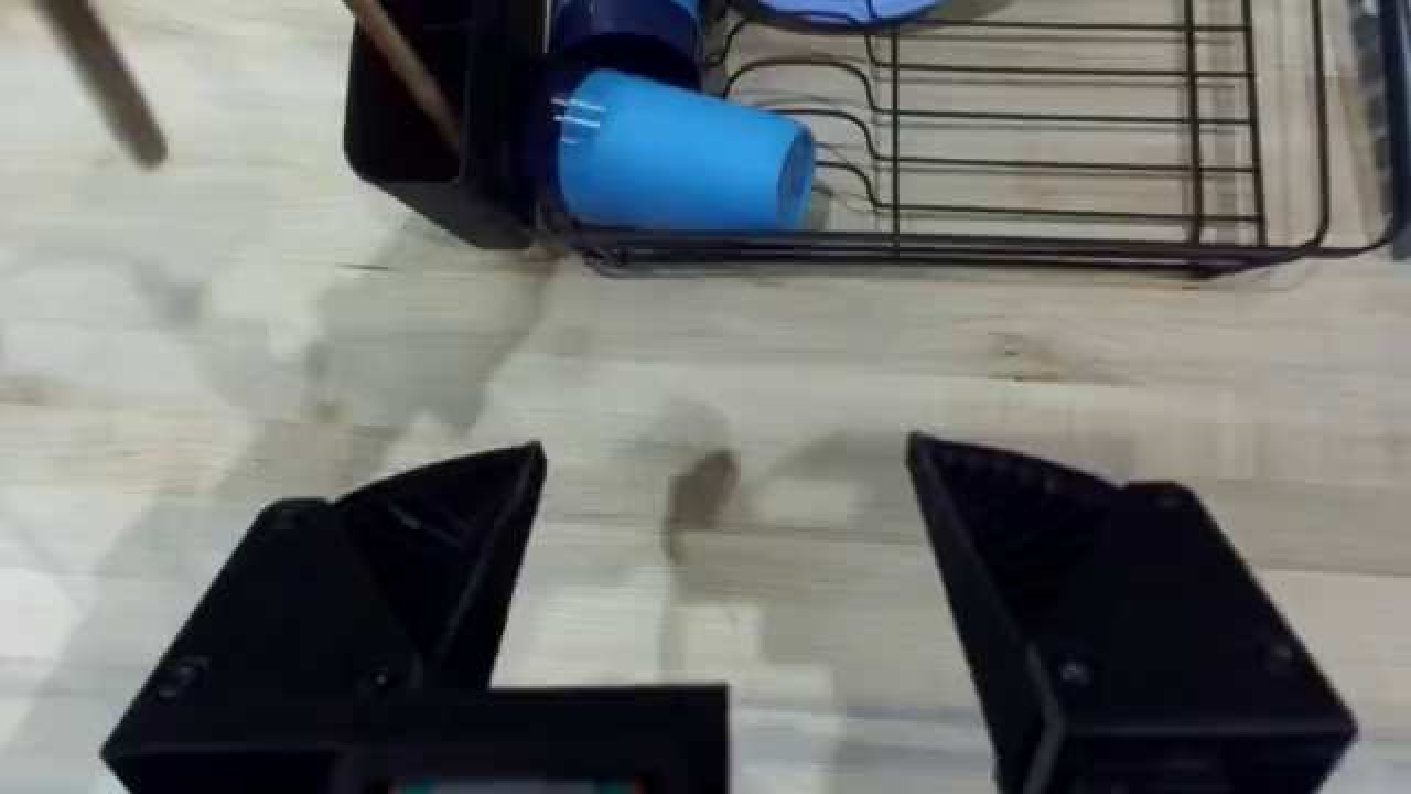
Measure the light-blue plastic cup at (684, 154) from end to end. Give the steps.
Actual size ≈ 12.3 cm
Edge pixels: (545, 141), (815, 168)
Size in the image = √((815 − 545)² + (168 − 141)²) = 271 px
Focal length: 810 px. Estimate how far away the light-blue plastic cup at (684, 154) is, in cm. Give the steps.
Distance = focal length × actual size ÷ size in the image = 810 × 12.3 ÷ 271 = 36.8 cm
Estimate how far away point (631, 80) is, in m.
0.37
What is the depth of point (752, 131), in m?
0.35
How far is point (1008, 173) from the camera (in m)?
0.45
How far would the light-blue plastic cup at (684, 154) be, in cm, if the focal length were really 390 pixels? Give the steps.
Distance = focal length × actual size ÷ size in the image = 390 × 12.3 ÷ 271 = 17.7 cm
